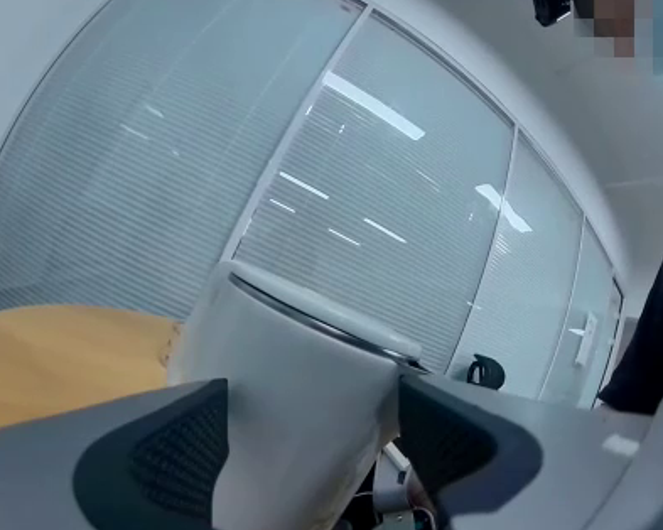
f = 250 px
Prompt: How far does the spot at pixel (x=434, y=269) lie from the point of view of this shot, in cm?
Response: The depth is 109.1 cm.

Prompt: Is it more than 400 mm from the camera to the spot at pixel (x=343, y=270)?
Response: Yes.

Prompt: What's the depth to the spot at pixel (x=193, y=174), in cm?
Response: 78.6 cm.

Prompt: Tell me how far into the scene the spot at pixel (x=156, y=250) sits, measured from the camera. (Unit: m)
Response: I'd say 0.754 m.

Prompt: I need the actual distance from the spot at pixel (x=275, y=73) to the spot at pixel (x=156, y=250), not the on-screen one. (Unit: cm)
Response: The distance is about 81.7 cm.

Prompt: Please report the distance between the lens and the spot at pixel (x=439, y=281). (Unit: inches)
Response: Maybe 43.4 in.

